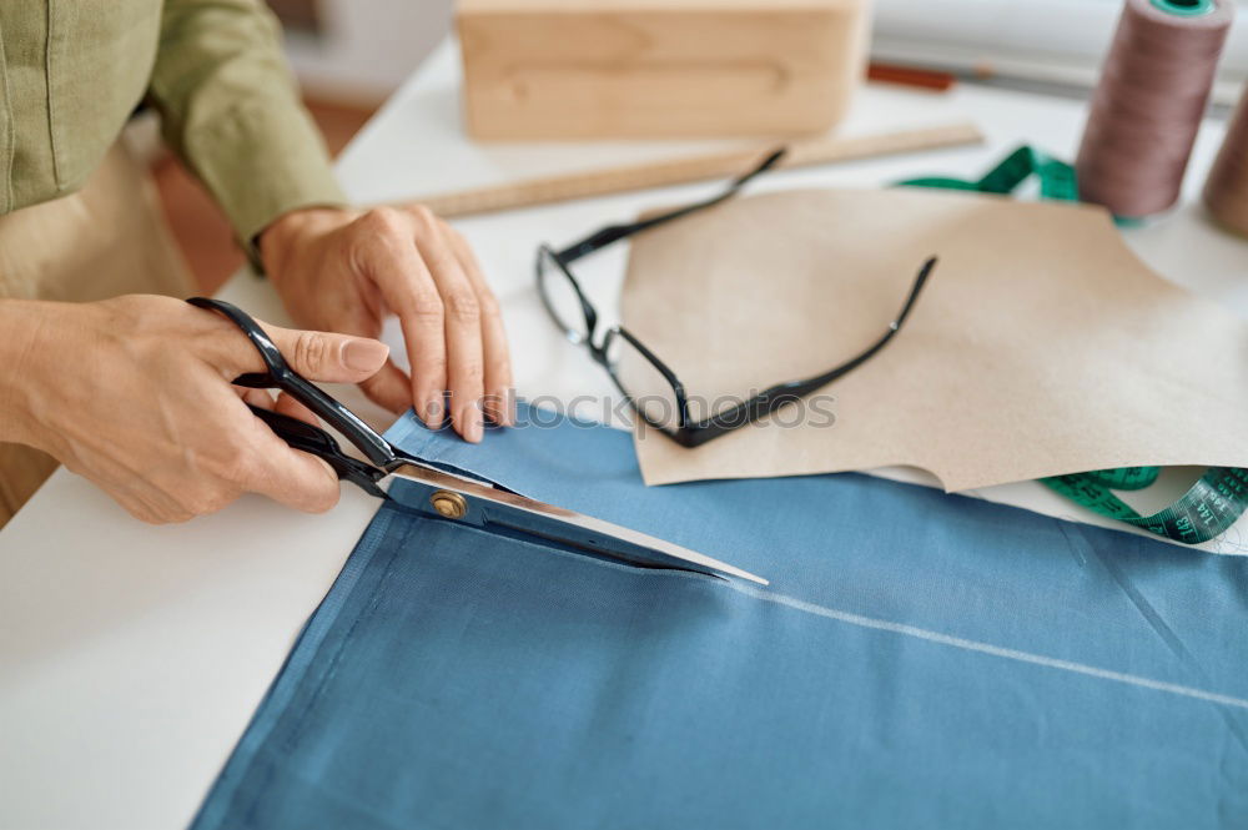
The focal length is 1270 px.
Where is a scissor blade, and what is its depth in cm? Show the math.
Location: (557, 524)
Edges: (394, 474), (766, 582)
Apparent size = sqrt((766 - 394)^2 + (582 - 474)^2) = 387 px
Actual size ≈ 13.3 cm
Depth = focal length * actual size / apparent size = 1270 * 13.3 / 387 = 43.6 cm
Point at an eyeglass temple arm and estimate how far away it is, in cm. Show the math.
Location: (805, 385)
Edges: (690, 444), (937, 260)
Apparent size = sqrt((937 - 690)^2 + (444 - 260)^2) = 308 px
Actual size ≈ 11.8 cm
Depth = focal length * actual size / apparent size = 1270 * 11.8 / 308 = 48.7 cm
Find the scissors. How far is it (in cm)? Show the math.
Location: (442, 482)
Edges: (192, 302), (766, 582)
Apparent size = sqrt((766 - 192)^2 + (582 - 302)^2) = 639 px
Actual size ≈ 22.2 cm
Depth = focal length * actual size / apparent size = 1270 * 22.2 / 639 = 44.1 cm
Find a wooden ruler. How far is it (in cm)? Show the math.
Location: (694, 167)
Edges: (424, 202), (979, 132)
Apparent size = sqrt((979 - 424)^2 + (202 - 132)^2) = 559 px
Actual size ≈ 27.3 cm
Depth = focal length * actual size / apparent size = 1270 * 27.3 / 559 = 62.0 cm
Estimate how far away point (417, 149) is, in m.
0.652
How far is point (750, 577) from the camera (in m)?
0.430
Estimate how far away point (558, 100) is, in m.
0.637
